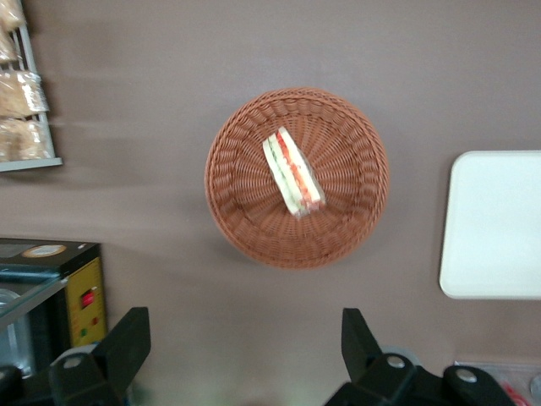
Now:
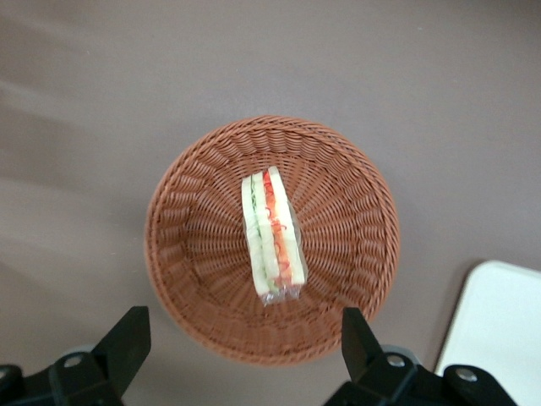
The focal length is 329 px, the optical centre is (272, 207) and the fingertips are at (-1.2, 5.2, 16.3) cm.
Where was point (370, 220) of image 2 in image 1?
[362, 146]
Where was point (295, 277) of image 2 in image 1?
[313, 196]
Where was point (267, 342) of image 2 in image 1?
[310, 251]
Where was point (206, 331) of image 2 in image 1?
[266, 253]
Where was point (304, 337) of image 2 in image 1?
[336, 242]
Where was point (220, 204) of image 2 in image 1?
[251, 164]
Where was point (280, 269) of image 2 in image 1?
[302, 194]
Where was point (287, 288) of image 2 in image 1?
[310, 205]
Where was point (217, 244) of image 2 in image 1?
[257, 194]
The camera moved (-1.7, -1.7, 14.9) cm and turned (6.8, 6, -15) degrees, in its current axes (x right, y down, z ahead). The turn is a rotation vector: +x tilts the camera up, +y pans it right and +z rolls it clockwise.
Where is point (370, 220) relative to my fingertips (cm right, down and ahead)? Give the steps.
In image 1: (362, 146)
Lens distortion: small
With the camera's turn undone = (362, 146) rotated by (-6.8, -6, 15) degrees = (333, 206)
Parallax in x = 333 − 370 = -37 px
Pixels from centre = 333 − 272 = 61 px
Depth = (focal length × move right − pixels from centre × move ahead) ÷ parallax = (329 × (-1.7) − 61 × 14.9) ÷ (-37) = (-559.3 − 908.9) ÷ (-37) = -1468.2 ÷ (-37) = 39.7 cm
Right of the camera = (x − centre x) × depth ÷ focal length = (370 − 272) × 39.7 ÷ 329 = 11.8 cm
Down from the camera = (y − centre y) × depth ÷ focal length = (220 − 207) × 39.7 ÷ 329 = 1.6 cm
From the fingertips = (right, down, depth) − fingertips = (11.8, 1.6, 39.7) − (-1.2, 5.2, 16.3) = (13.0, -3.6, 23.4) cm
Between the fingers? no
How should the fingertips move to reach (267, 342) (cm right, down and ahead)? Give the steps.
In image 1: (310, 251)
Lens distortion: small
With the camera's turn undone = (310, 251) rotated by (-6.8, -6, 15) degrees = (258, 295)
Parallax in y = 295 − 342 = -47 px
Pixels from centre = 295 − 207 = 88 px
Depth = (focal length × move down − pixels from centre × move ahead) ÷ parallax = (329 × (-1.7) − 88 × 14.9) ÷ (-47) = (-559.3 − 1311.2) ÷ (-47) = -1870.5 ÷ (-47) = 39.8 cm
Right of the camera = (x − centre x) × depth ÷ focal length = (267 − 272) × 39.8 ÷ 329 = -0.6 cm
Down from the camera = (y − centre y) × depth ÷ focal length = (342 − 207) × 39.8 ÷ 329 = 16.3 cm
From the fingertips = (right, down, depth) − fingertips = (-0.6, 16.3, 39.8) − (-1.2, 5.2, 16.3) = (0.6, 11.1, 23.5) cm
Between the fingers? no
